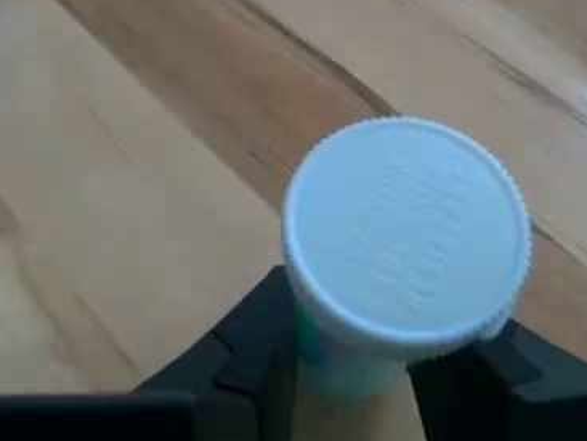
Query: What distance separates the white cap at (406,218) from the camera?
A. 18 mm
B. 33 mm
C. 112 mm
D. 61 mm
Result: D
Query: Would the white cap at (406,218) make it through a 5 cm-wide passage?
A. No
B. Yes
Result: B
